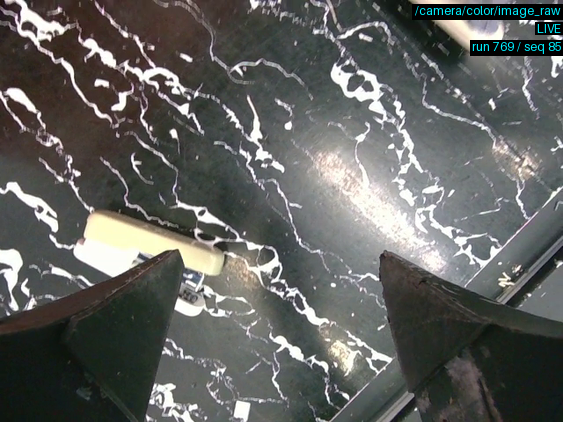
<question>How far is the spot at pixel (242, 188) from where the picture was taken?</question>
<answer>Around 274 mm</answer>
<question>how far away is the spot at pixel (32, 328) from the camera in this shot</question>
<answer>Around 64 mm</answer>
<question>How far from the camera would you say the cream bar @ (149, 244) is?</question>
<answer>Around 247 mm</answer>
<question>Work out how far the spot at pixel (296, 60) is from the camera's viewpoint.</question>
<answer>Around 267 mm</answer>
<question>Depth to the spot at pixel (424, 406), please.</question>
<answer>Around 102 mm</answer>
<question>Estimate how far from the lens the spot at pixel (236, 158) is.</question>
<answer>Around 272 mm</answer>
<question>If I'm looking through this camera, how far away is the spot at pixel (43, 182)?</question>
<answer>Around 271 mm</answer>
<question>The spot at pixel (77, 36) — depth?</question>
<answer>Around 263 mm</answer>
